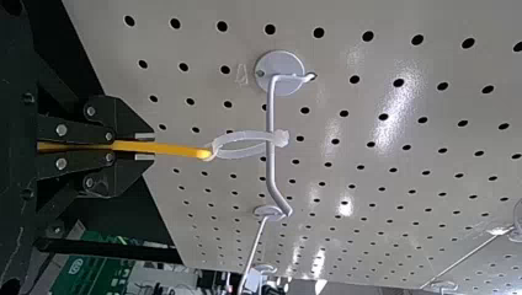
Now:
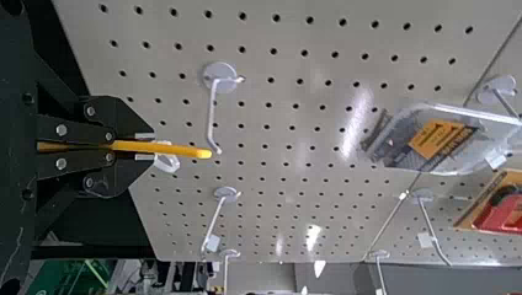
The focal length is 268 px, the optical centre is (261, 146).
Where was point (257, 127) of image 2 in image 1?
[323, 141]
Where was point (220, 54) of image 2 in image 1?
[285, 39]
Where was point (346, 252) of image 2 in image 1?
[403, 279]
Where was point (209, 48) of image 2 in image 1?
[269, 30]
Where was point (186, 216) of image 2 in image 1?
[219, 230]
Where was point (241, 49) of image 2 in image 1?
[318, 33]
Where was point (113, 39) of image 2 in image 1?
[129, 15]
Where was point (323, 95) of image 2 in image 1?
[429, 103]
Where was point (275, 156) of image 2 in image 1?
[340, 177]
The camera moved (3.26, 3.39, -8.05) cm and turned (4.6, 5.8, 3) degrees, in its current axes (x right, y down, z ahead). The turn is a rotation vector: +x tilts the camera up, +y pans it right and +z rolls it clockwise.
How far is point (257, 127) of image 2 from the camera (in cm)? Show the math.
In image 1: (323, 141)
Lens distortion: small
Corrected for the turn = (323, 141) rotated by (-4.6, -5.8, -3) degrees = (295, 160)
Disparity in x = 295 − 257 = 38 px
Pixels from centre = 295 − 261 = 34 px
Depth = (focal length × move right − pixels from centre × move ahead) ÷ disparity = (268 × 3.26 − 34 × (-8.05)) ÷ 38 = (873.68 − (-273.7)) ÷ 38 = 1147.38 ÷ 38 = 30.2 cm
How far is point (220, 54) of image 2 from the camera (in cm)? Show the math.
In image 1: (285, 39)
Lens distortion: small
Corrected for the turn = (285, 39) rotated by (-4.6, -5.8, -3) degrees = (253, 63)
Disparity in x = 253 − 220 = 33 px
Pixels from centre = 253 − 261 = -8 px
Depth = (focal length × move right − pixels from centre × move ahead) ÷ disparity = (268 × 3.26 − (-8) × (-8.05)) ÷ 33 = (873.68 − 64.4) ÷ 33 = 809.28 ÷ 33 = 24.5 cm
